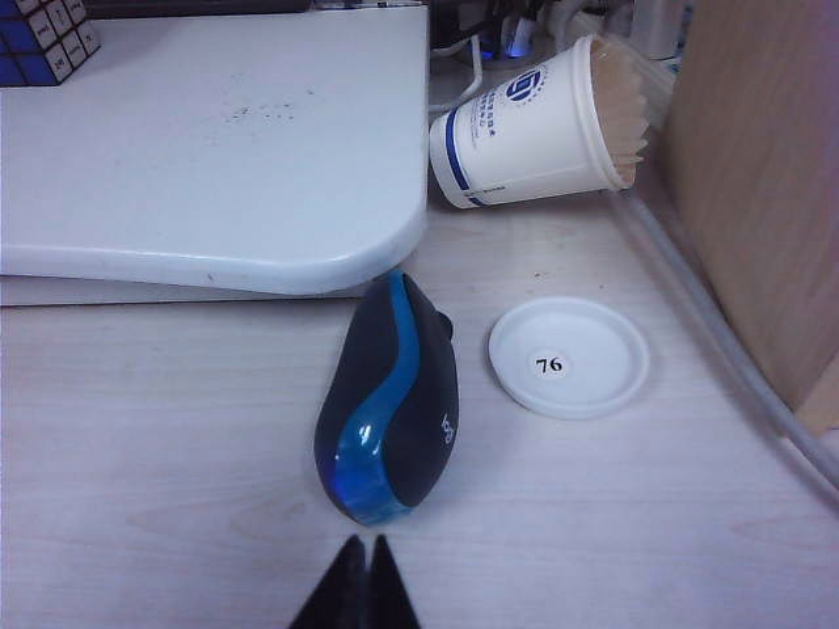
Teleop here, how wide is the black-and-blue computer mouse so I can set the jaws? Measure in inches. The black-and-blue computer mouse is approximately 1.9 in in width.
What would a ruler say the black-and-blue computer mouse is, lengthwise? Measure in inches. The longest measurement of the black-and-blue computer mouse is around 3.3 in.
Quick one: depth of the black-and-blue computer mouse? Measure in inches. The black-and-blue computer mouse is at a depth of 7.6 in.
